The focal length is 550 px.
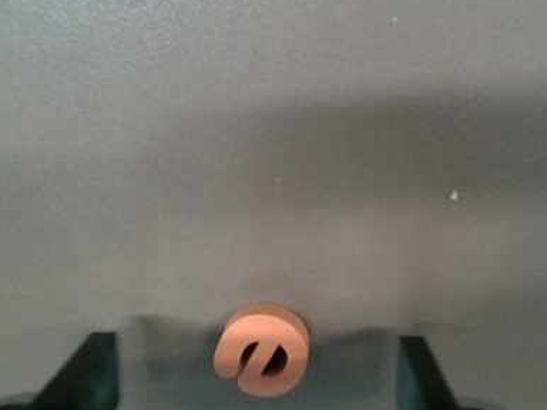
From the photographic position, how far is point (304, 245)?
6.11 inches

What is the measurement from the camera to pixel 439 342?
15.9 cm

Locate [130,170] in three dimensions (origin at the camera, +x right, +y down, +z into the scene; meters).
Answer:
(-0.040, -0.010, 0.155)

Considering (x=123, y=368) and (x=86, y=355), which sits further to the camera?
(x=123, y=368)

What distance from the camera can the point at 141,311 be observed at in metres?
0.17

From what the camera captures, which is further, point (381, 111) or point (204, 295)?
point (204, 295)

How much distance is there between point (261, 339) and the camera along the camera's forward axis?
0.515ft

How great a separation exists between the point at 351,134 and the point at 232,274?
0.171 feet

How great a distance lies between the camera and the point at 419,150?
0.14 metres

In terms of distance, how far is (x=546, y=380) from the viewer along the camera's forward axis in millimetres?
158

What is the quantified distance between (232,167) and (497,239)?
0.07 meters

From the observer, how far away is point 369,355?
0.532ft

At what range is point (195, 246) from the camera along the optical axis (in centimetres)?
15.9

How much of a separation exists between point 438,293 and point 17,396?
132mm

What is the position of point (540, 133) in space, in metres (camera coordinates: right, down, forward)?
(0.070, -0.019, 0.140)

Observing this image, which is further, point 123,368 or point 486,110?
point 123,368

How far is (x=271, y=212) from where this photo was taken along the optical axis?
15.4cm

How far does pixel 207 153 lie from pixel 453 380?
0.10 m

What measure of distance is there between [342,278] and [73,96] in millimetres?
90

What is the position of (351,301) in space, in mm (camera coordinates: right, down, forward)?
(22, 27, 158)
